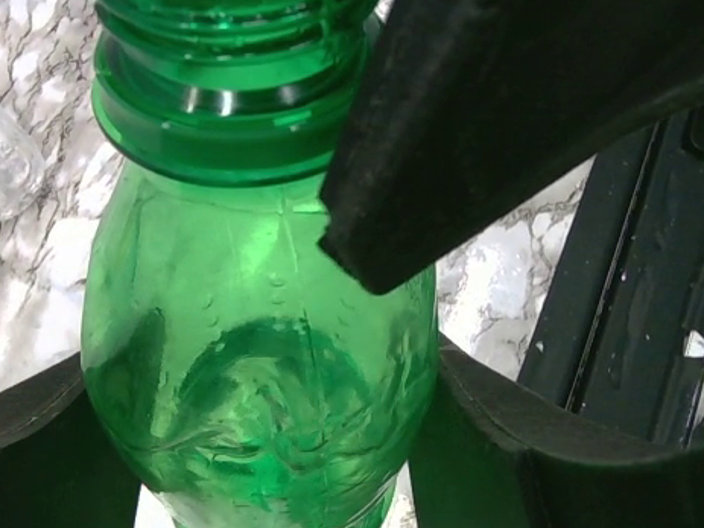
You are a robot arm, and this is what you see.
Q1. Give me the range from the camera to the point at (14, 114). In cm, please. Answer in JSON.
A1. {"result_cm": 33.9}

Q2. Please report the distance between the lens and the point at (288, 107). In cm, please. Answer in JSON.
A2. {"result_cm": 6.2}

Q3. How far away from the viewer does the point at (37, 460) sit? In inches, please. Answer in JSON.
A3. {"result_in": 3.0}

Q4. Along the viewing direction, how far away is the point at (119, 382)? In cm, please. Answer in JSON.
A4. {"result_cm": 8.4}

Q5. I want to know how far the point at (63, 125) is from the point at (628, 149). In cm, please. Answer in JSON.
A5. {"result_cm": 35.3}

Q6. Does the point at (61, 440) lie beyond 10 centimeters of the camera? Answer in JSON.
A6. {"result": false}

